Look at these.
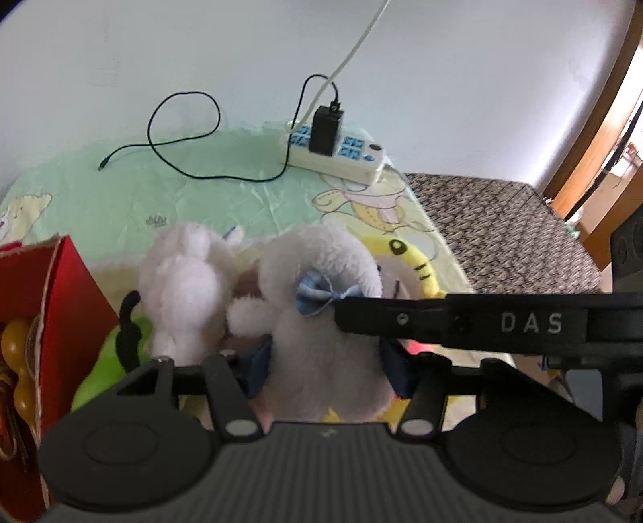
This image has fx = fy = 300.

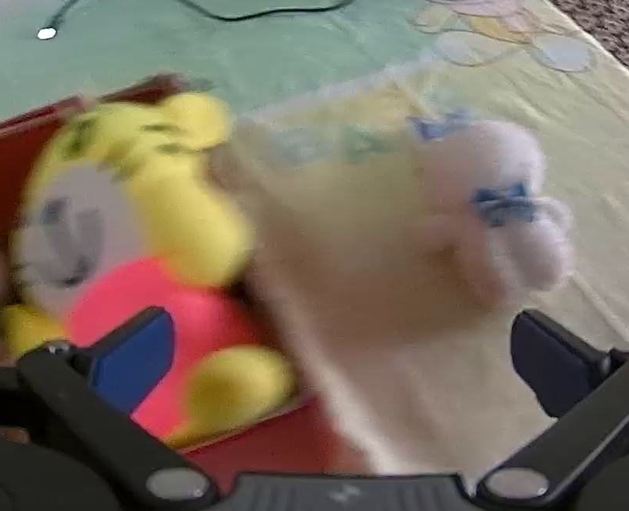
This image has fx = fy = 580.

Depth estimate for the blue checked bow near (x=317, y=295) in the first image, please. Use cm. 14.3
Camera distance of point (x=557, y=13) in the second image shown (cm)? 52.2
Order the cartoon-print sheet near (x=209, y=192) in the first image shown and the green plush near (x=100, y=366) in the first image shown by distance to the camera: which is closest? green plush
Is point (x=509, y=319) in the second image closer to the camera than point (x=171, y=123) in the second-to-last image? Yes
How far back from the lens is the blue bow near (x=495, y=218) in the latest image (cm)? 33.2
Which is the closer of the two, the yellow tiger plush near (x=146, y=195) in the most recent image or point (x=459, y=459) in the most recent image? yellow tiger plush near (x=146, y=195) in the most recent image
